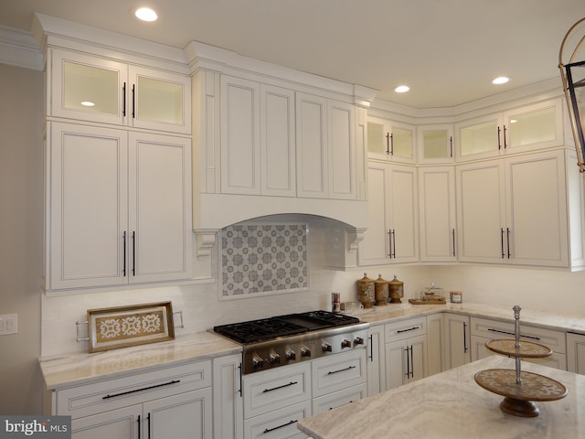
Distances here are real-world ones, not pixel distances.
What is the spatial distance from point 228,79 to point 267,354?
1.89 metres

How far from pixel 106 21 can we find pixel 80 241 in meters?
1.28

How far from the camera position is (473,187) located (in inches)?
154

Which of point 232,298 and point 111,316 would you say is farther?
point 232,298

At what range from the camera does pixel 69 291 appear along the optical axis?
2.28m

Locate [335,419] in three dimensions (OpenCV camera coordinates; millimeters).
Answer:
(176, 808, 1626)

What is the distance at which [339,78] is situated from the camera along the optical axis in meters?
3.28

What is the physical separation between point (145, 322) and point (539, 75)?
356 centimetres

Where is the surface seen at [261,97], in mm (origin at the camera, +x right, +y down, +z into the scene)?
(-224, -893, 2941)

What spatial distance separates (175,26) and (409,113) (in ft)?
8.30

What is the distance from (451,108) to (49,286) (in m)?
3.81

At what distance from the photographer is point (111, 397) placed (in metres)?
2.12

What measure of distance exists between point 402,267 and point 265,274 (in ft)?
5.71

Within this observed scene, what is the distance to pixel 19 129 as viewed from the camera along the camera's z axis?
8.11ft

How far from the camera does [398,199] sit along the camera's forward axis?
3.97 metres

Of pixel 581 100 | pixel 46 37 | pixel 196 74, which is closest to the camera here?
pixel 581 100

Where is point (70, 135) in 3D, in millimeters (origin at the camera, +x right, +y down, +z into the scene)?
(-1270, -479, 2305)

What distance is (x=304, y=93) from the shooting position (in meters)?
3.17

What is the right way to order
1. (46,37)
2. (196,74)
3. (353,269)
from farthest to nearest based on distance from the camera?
1. (353,269)
2. (196,74)
3. (46,37)

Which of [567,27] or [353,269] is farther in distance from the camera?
[353,269]

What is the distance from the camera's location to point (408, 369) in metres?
3.58

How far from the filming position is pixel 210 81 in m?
2.70

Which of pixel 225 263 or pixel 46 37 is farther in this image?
pixel 225 263
